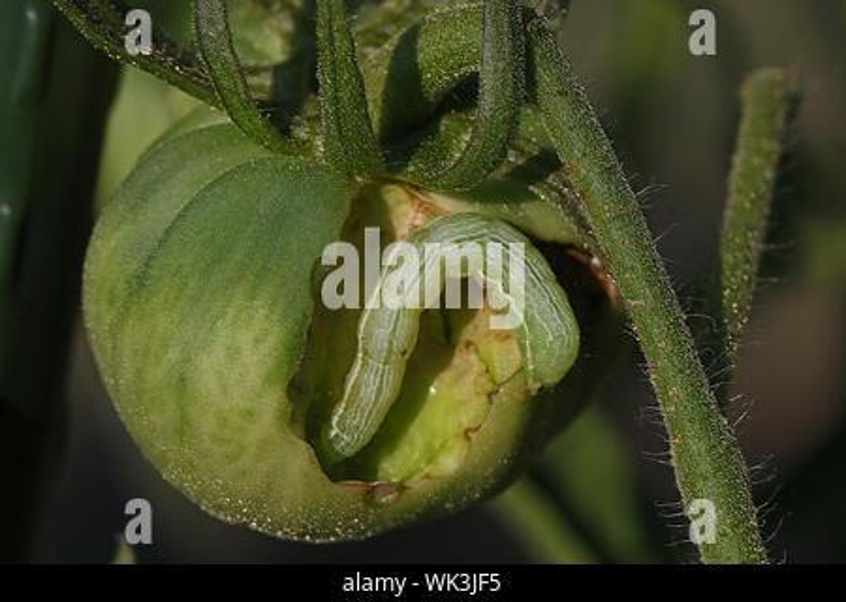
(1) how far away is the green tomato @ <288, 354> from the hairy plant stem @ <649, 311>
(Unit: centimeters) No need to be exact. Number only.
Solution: 3
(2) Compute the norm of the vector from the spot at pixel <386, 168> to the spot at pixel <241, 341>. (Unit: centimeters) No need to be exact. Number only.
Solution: 2
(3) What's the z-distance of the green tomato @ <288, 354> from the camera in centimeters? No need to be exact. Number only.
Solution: 16
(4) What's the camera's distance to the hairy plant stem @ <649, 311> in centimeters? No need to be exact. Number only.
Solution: 15
